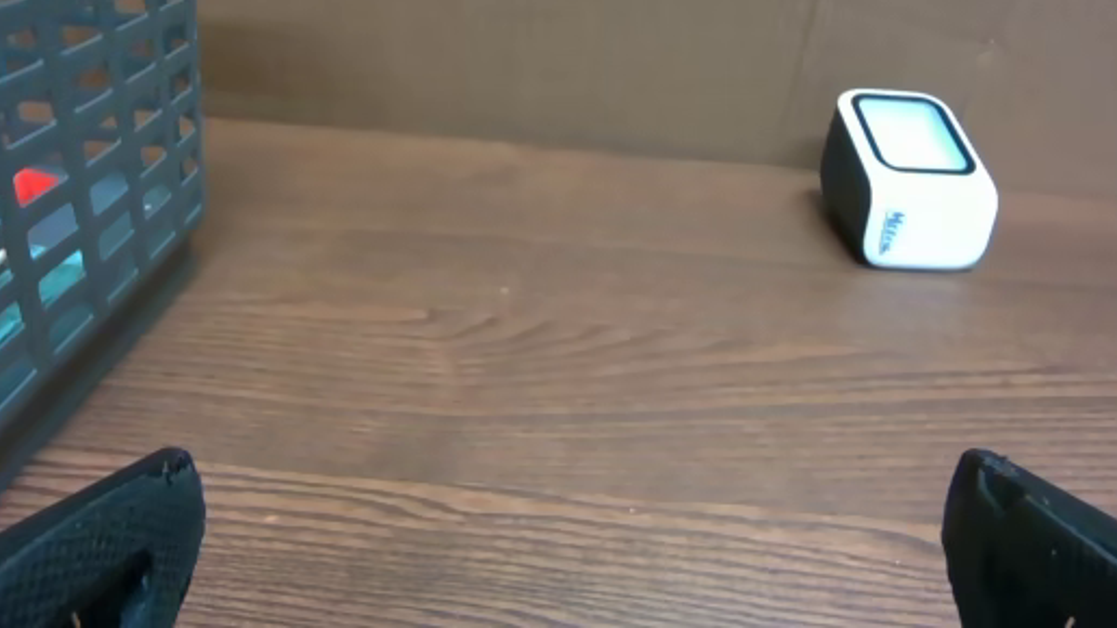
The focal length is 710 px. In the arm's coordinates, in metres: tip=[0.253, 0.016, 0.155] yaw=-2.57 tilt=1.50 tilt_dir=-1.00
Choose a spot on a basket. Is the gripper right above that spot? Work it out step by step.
Basket: at (63, 176)
Going straight down, the gripper lands: below the picture
Error right in the picture ≈ -0.194 m
Error up in the picture ≈ 0.186 m
Picture right, in the arm's axes = (cos(yaw), sin(yaw)) = (cos(-2.57), sin(-2.57)) = (-0.841, -0.541)
Picture up, in the arm's axes = (-sin(yaw), cos(yaw)) = (0.541, -0.841)
Move = error right × picture right + error up × picture up = -0.194 × (-0.841, -0.541) + 0.186 × (0.541, -0.841) = (0.264, -0.051) m
Goal = tip + move = (0.253, 0.016) + (0.264, -0.051) = (0.517, -0.035) m
Distance to move = √(0.264² + (-0.051)²) = 0.269 m
Lined up (within 0.02 m)? 0.269 ≥ 0.02, so no
